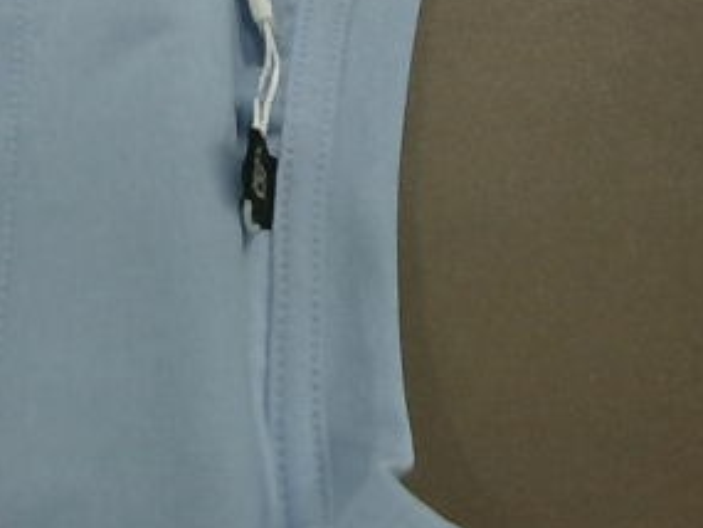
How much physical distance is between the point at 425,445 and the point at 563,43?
0.089 m

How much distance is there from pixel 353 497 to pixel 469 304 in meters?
0.043

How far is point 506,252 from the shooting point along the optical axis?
22.1 cm

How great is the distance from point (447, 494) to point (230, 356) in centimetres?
4.5

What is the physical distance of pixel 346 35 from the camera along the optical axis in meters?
0.231

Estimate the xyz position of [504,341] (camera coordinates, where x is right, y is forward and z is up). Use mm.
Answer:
(28, 215, -14)

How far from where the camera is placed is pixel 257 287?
8.39 inches

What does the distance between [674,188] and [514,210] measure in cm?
3.2

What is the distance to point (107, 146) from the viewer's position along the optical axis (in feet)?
0.717

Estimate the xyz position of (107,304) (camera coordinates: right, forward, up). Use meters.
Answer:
(-0.045, 0.209, -0.007)

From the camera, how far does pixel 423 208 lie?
0.224 meters

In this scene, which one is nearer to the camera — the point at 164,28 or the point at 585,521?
the point at 585,521

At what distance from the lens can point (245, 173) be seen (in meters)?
0.220

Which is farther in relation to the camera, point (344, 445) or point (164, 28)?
point (164, 28)

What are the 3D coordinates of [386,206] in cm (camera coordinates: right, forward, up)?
(0.7, 22.0, 1.1)

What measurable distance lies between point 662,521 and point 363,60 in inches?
4.04

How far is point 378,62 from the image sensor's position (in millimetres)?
230

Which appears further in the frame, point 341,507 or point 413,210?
point 413,210

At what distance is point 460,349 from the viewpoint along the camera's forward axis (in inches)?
8.45

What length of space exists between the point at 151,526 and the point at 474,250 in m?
0.078

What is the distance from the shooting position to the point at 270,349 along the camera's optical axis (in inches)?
8.24
